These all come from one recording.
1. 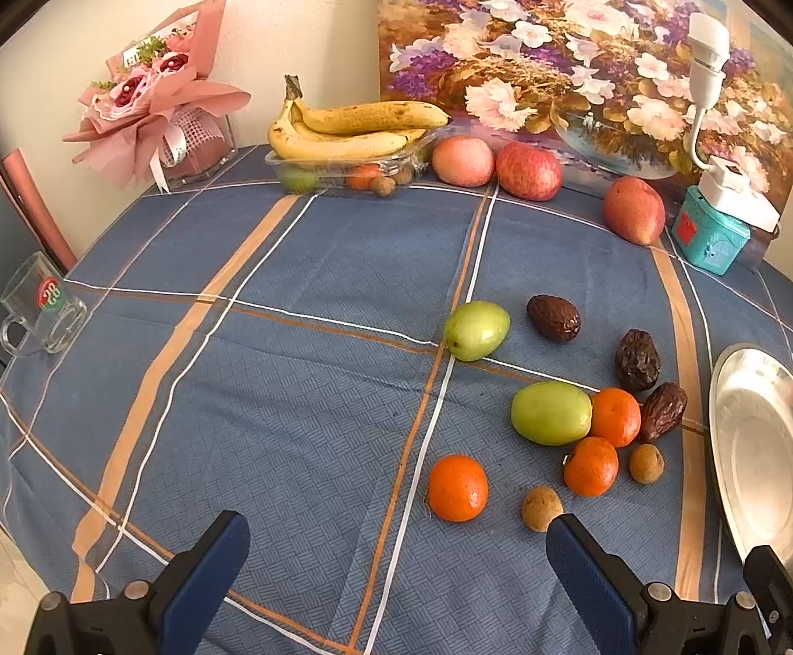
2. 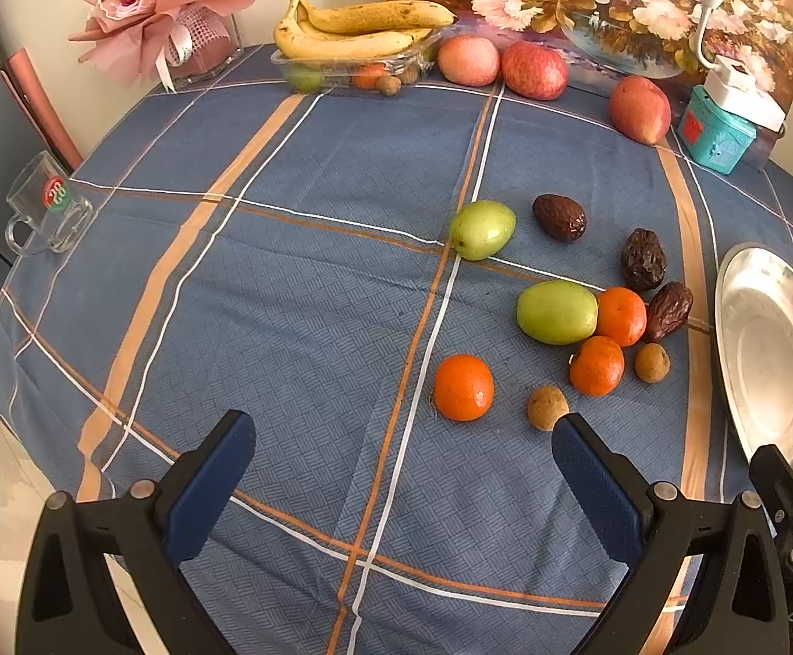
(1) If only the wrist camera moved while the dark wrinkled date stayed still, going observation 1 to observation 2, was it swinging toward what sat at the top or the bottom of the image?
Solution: the bottom
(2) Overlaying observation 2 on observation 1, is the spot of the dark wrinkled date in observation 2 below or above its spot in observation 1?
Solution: above
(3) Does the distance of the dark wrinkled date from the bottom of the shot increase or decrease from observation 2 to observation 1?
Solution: decrease
